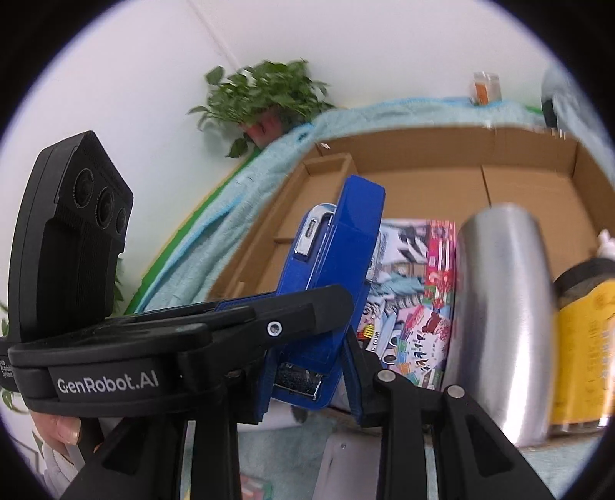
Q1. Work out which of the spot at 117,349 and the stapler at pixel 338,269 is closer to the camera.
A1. The spot at 117,349 is the nearer one.

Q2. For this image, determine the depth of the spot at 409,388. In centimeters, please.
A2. Roughly 7 cm.

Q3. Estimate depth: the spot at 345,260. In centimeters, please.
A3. Close to 12 cm.

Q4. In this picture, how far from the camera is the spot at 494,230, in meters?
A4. 0.13 m, roughly.

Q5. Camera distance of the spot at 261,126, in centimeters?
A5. Roughly 72 cm.

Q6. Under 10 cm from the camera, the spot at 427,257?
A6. no

